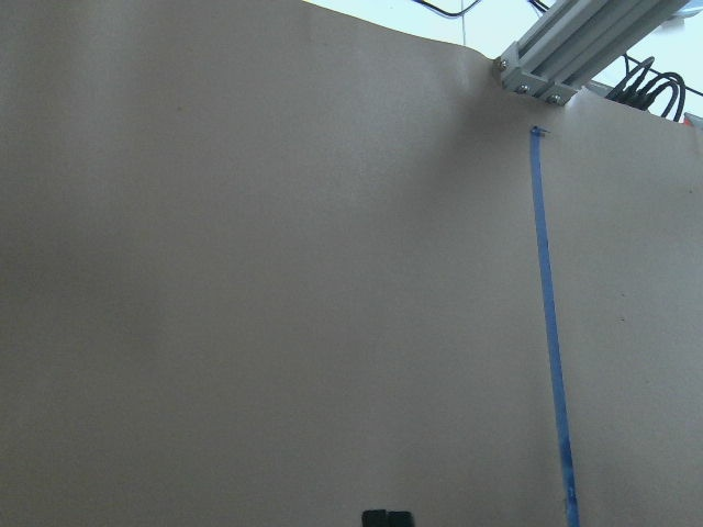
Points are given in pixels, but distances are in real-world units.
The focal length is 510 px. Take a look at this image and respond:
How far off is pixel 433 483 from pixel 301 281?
14.6 cm

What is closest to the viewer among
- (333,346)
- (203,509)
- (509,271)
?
(203,509)

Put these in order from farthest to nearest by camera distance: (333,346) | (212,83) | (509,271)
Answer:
(509,271) > (212,83) > (333,346)

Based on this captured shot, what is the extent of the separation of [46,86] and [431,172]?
9.95 inches

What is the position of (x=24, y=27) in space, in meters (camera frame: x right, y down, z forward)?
(-0.194, -0.142, 0.301)

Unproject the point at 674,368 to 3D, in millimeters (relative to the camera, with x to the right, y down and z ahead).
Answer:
(261, 82, 411)

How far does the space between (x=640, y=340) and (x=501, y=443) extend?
0.162 metres

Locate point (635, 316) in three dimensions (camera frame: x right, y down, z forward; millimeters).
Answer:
(229, 41, 413)

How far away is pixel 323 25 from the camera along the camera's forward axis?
381 millimetres

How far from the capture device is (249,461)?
27.7cm

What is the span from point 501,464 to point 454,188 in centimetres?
19.5

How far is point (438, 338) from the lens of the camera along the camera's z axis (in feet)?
1.116

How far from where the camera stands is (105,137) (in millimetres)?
300

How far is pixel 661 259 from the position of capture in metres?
0.444

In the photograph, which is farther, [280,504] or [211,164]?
[211,164]

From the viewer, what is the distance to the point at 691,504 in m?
0.374

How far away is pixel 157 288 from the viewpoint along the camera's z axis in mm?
286

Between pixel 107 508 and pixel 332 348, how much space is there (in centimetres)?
14.2

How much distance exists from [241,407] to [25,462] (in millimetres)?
104

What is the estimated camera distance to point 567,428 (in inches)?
13.95

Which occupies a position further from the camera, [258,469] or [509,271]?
[509,271]

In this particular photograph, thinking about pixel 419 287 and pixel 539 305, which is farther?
pixel 539 305

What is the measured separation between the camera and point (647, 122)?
0.493 metres
